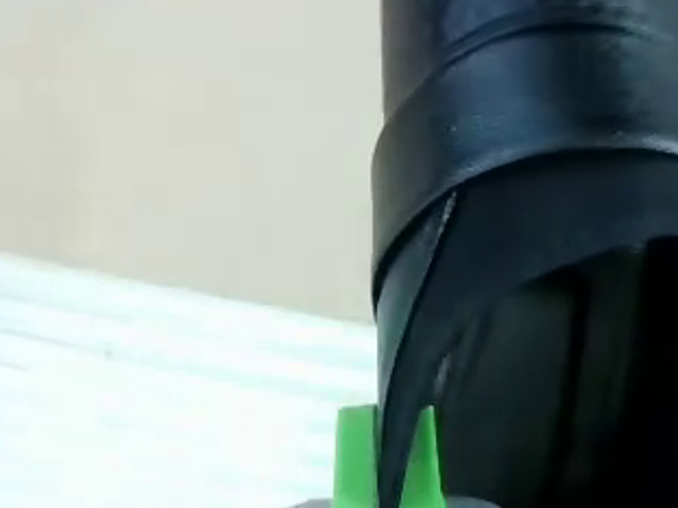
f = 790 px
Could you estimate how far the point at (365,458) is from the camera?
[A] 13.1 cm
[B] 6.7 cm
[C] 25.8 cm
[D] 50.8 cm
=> [A]
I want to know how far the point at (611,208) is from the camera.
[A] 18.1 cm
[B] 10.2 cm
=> [B]
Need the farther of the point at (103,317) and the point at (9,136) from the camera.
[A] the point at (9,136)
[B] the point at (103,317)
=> [B]
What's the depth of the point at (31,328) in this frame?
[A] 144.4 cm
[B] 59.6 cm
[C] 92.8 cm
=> [B]
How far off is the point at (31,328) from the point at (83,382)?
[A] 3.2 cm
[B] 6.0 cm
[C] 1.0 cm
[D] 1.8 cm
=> [B]
